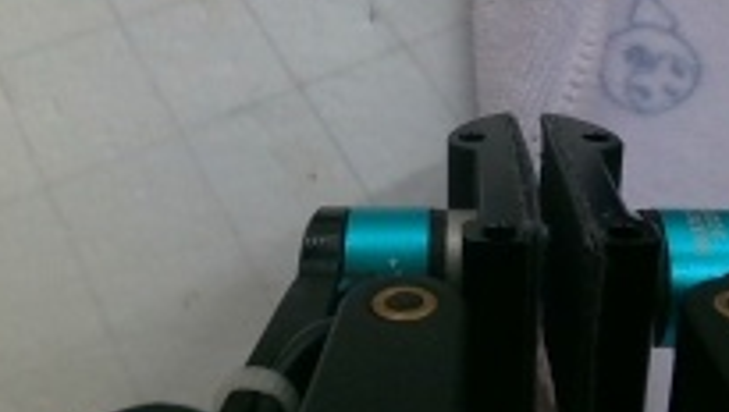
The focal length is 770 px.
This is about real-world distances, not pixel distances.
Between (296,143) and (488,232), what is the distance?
0.169 ft

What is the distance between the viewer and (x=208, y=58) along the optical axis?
12.7cm

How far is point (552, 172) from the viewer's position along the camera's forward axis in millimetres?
88

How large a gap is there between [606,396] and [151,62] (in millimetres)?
86

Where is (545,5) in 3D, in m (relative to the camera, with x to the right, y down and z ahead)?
(0.030, -0.033, 0.121)

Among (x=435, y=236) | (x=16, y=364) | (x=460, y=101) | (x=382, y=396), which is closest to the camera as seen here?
(x=382, y=396)

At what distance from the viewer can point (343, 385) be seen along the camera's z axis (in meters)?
0.062

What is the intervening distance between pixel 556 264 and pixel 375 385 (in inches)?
1.24

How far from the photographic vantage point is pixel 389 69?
13.0 centimetres

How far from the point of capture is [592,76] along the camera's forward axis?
0.119 m

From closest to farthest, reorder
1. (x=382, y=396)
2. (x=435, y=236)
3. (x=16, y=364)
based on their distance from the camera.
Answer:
(x=382, y=396) < (x=435, y=236) < (x=16, y=364)

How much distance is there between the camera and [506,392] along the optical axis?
0.078 m

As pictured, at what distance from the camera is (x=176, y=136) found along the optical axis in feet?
0.392

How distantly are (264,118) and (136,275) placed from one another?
0.030 meters

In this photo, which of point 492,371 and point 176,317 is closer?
point 492,371

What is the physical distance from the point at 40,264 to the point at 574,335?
2.79 inches

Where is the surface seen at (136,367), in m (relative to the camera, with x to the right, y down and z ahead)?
(-0.028, 0.020, 0.103)

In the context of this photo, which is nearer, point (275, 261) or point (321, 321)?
point (321, 321)

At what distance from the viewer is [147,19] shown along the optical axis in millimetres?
129

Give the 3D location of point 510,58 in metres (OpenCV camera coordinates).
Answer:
(0.023, -0.023, 0.117)

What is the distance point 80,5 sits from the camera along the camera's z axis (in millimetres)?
129

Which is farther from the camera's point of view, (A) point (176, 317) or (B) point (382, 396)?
(A) point (176, 317)

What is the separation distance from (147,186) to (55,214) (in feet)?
0.041
